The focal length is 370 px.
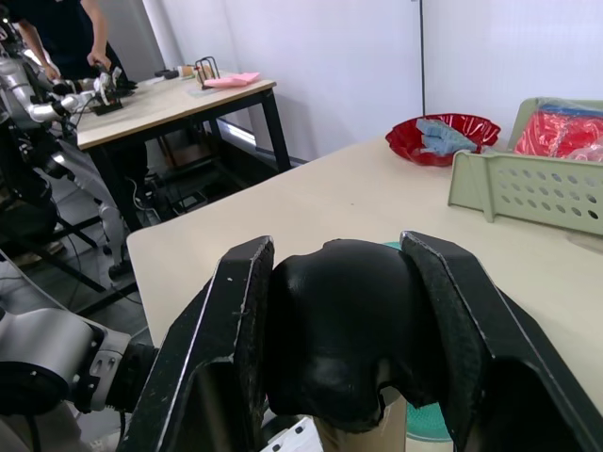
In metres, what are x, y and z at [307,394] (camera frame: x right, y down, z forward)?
(0.001, 0.031, 0.067)

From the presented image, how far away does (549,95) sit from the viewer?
75.5cm

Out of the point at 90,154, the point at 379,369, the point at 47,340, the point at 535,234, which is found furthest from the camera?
the point at 90,154

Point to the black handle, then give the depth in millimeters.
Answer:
[344, 325], 70 millimeters

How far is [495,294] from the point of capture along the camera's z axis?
0.212 ft

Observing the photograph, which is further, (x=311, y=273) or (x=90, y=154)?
(x=90, y=154)

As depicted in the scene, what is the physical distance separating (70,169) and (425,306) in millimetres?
1880

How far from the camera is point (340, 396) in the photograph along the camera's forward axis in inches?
2.52

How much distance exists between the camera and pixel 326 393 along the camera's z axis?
65 mm

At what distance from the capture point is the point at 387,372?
0.221 ft

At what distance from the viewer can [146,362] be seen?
34.2cm

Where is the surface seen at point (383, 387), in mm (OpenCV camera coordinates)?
(15, 30, 68)

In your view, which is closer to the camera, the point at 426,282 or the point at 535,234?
the point at 426,282

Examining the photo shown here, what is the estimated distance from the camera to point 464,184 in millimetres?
582

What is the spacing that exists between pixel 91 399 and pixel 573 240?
1.957ft

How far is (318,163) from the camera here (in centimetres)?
88.4

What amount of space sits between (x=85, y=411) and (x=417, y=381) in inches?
13.87

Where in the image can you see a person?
[57,38]
